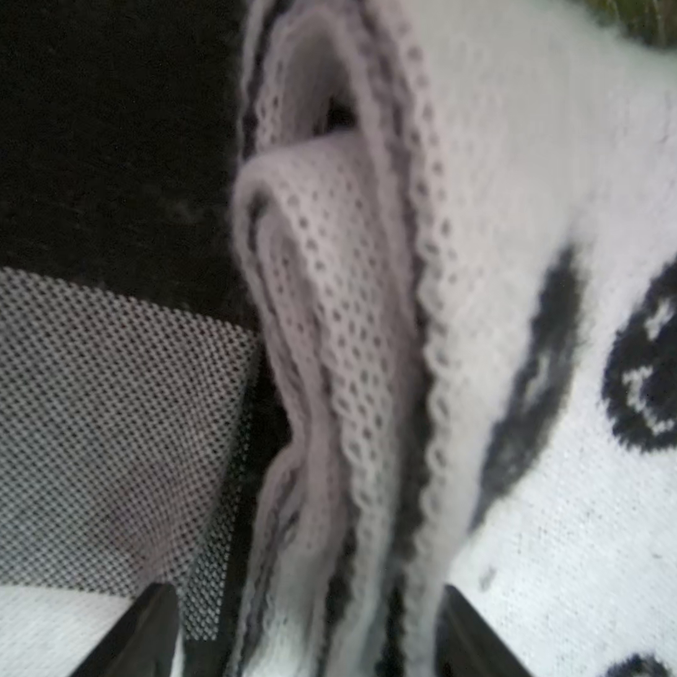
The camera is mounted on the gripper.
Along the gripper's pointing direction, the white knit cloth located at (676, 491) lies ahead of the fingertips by 0.06 m.
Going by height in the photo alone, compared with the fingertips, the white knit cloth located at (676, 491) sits higher.
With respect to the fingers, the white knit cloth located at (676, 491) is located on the right.
